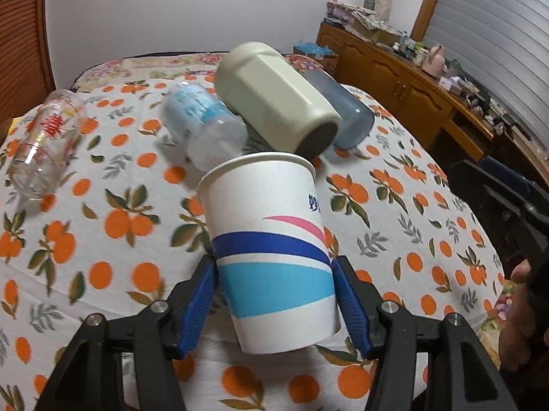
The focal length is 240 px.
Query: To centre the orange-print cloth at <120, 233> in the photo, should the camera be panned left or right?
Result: Left
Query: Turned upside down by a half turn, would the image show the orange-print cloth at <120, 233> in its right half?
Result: Yes
